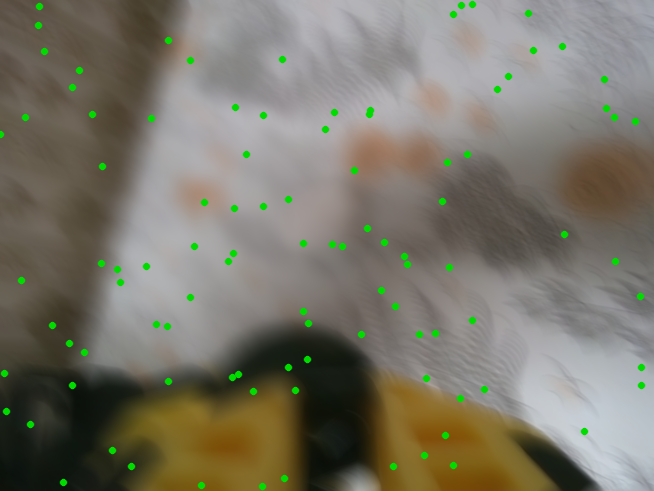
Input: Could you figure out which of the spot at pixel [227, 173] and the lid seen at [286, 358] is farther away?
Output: The spot at pixel [227, 173] sits farther back.
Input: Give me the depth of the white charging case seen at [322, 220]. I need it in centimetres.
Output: Roughly 27.8 centimetres from the viewpoint.
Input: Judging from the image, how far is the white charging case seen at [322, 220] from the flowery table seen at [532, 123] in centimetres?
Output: Approximately 14.1 centimetres.
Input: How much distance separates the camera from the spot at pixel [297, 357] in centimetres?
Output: Depth: 9.6 centimetres.
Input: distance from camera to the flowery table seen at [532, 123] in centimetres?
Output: Roughly 22.3 centimetres from the viewpoint.
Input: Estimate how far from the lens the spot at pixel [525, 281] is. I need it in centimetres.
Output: Close to 20.9 centimetres.
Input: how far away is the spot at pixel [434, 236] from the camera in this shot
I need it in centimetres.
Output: Close to 24.5 centimetres.
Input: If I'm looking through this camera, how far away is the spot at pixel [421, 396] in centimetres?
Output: I'd estimate 7.9 centimetres.
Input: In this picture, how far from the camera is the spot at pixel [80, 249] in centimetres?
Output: Estimated at 54.9 centimetres.
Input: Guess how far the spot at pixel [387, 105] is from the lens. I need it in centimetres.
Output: 28.6 centimetres or so.
